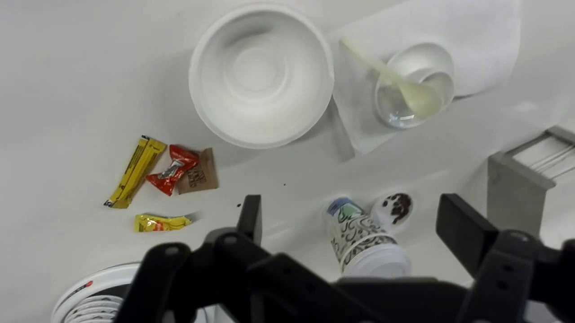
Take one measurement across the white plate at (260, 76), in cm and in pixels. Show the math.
Actual size ≈ 15.3 cm
Opposite edges: (191, 95), (330, 60)
Size in pixels = √((330 − 191)² + (95 − 60)²) = 143 px
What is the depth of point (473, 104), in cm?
51.2
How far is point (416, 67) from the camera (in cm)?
44.4
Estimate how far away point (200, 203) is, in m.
0.467
